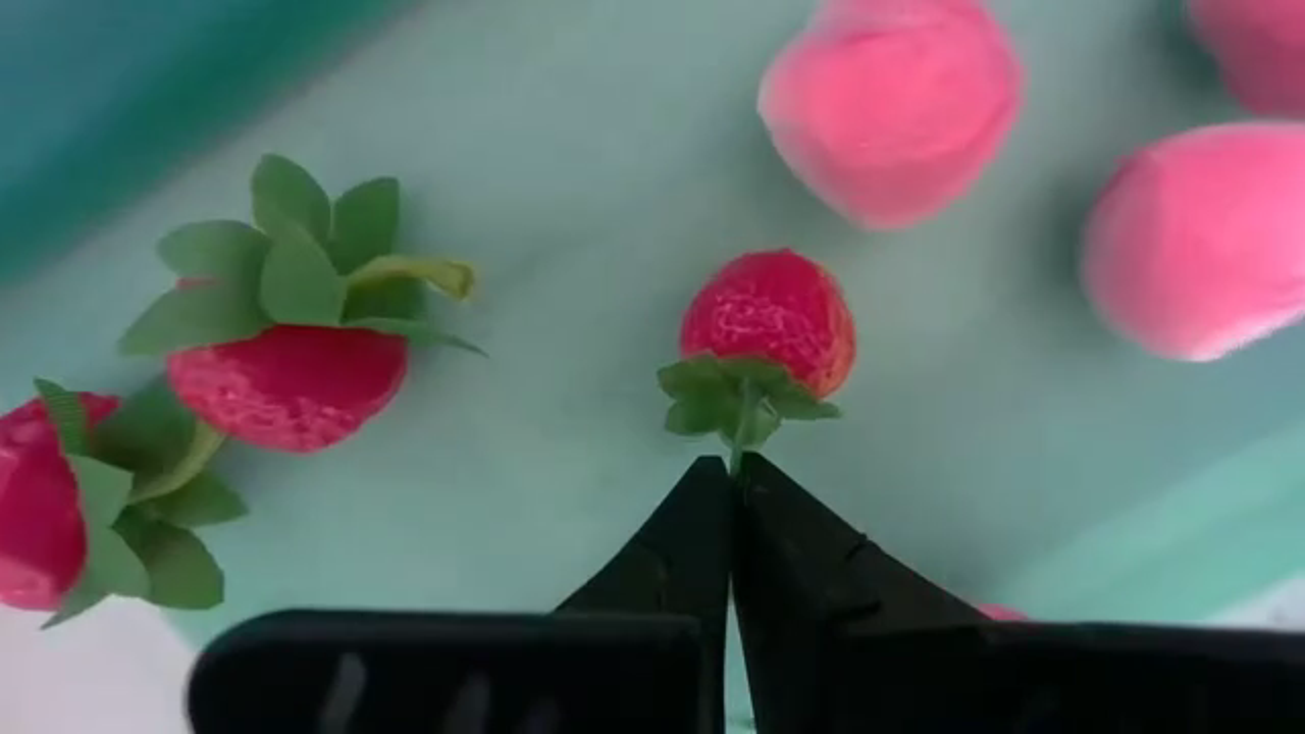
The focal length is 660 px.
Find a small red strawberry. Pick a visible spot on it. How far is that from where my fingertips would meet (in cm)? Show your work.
Where the fingertips would meet: at (719, 491), depth ≈ 11.0 cm
Small red strawberry: at (769, 321), depth ≈ 9.9 cm
Ahead = object depth - fingertip depth = 9.9 - 11.0 = -1.1 cm
Right of the fingertips ≈ 0.7 cm
Down from the fingertips ≈ -2.7 cm
Total distance = √(ahead² + right² + down²) = √((-1.1)² + 0.7² + (-2.7)²) = 3.0 cm
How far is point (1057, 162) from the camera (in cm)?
11.1
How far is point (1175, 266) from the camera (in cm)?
8.9
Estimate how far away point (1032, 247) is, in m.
0.114
